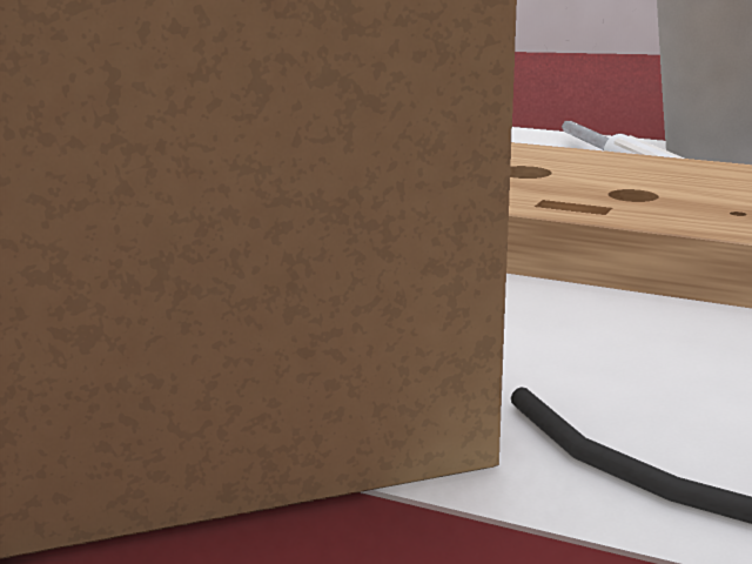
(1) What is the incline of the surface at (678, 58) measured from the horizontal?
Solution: ~82°
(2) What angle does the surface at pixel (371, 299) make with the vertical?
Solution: ~0°
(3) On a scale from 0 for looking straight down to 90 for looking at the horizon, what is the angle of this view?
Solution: ~71°
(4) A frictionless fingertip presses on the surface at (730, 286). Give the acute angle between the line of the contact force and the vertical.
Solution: ~90°
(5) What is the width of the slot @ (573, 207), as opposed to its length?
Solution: ~1.1 centimeters
